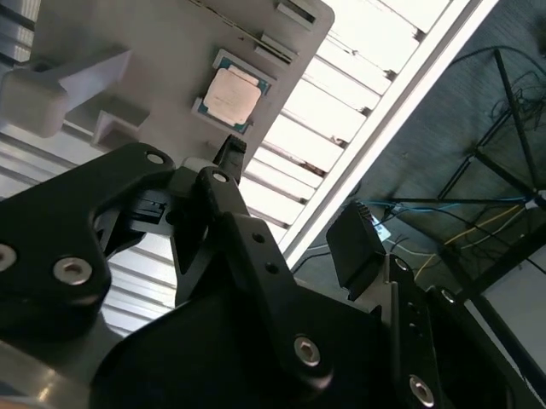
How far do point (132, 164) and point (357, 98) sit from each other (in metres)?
0.279

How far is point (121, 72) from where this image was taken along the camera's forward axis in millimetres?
301

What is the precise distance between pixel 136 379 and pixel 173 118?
0.305 metres

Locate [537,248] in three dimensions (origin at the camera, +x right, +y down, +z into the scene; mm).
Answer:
(882, 154, 1110)

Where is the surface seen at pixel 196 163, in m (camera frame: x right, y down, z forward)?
(-0.029, -0.015, 0.129)

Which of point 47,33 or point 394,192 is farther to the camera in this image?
point 394,192

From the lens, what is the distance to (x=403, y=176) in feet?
4.341

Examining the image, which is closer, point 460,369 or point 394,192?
point 460,369

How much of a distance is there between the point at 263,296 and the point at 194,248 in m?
0.044

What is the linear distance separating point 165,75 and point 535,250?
1294 mm

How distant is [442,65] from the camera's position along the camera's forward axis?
1.034 feet

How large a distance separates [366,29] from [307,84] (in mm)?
70

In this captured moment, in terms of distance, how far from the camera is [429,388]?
2.74 inches

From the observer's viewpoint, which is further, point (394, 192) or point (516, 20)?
point (394, 192)

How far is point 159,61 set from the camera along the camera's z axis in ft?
0.988

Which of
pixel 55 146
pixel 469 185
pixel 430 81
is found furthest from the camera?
pixel 469 185

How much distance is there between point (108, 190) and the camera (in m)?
0.085

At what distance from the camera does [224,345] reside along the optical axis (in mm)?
67

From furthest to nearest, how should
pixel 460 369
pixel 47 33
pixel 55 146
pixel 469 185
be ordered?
pixel 469 185, pixel 55 146, pixel 47 33, pixel 460 369

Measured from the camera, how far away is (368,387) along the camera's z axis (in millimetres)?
71

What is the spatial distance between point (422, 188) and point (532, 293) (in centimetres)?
50.4

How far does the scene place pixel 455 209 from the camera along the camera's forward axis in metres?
1.373

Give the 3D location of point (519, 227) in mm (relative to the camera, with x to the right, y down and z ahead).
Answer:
(1076, 112, 1448)
